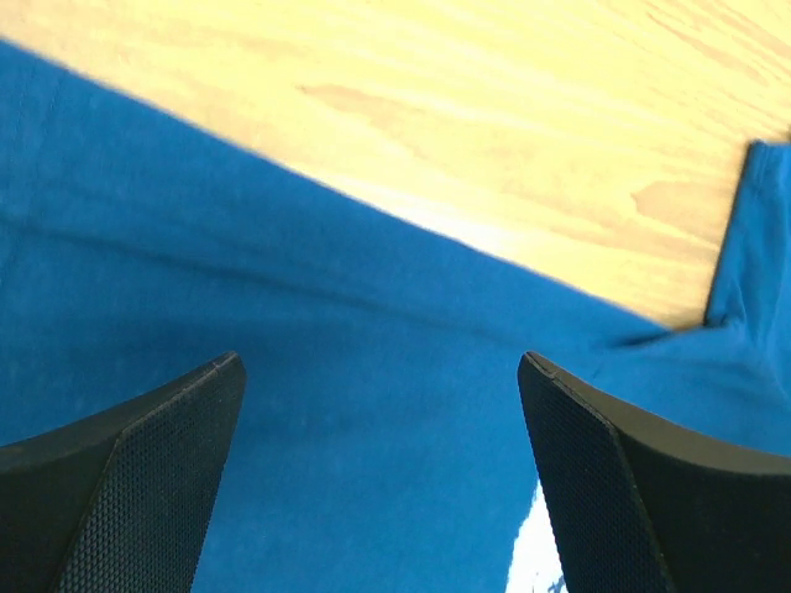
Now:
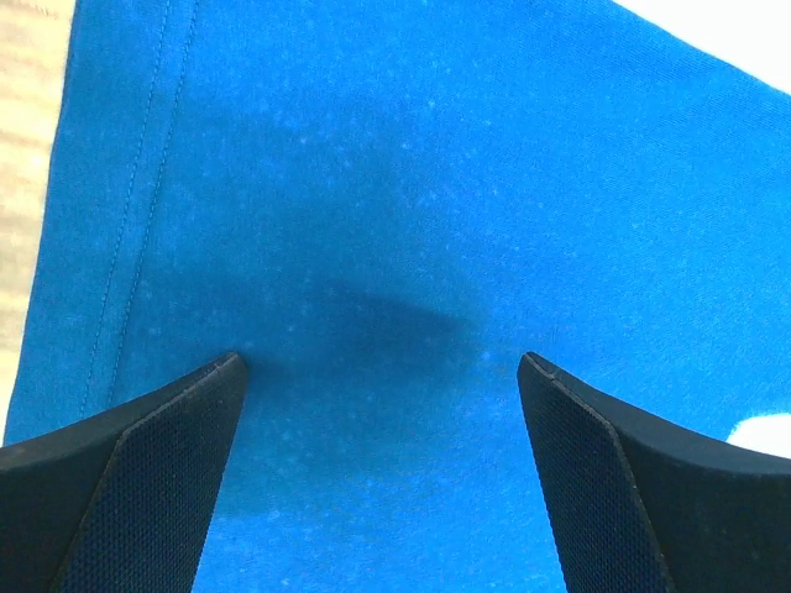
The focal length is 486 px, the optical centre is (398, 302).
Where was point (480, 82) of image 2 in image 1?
out of view
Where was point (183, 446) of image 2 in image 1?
on the gripper
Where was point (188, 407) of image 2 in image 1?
on the gripper
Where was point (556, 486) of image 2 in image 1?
on the gripper
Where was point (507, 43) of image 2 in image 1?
out of view
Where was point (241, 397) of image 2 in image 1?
on the gripper
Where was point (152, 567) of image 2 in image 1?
on the gripper
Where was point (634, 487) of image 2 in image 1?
on the gripper
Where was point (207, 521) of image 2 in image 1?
on the gripper
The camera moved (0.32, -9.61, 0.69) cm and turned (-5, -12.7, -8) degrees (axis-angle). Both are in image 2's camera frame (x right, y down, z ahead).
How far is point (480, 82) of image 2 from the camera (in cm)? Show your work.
Same point in image 1: out of view, so can't triangulate
Depth: about 15.0 cm
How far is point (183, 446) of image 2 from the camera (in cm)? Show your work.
Same point in image 1: it moves with the camera, so can't triangulate
Depth: about 10.8 cm
